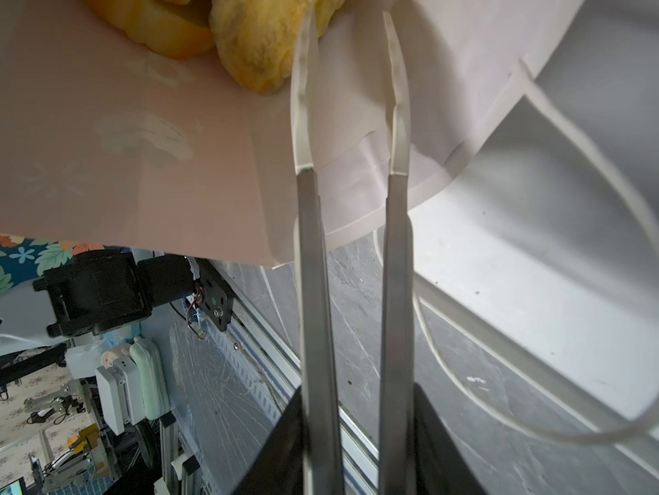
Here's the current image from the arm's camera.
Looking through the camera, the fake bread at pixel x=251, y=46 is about 0.147m away.
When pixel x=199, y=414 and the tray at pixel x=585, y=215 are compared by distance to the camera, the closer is the tray at pixel x=585, y=215.
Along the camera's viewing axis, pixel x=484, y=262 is 0.153m out.
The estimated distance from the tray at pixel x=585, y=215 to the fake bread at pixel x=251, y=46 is 0.182m.
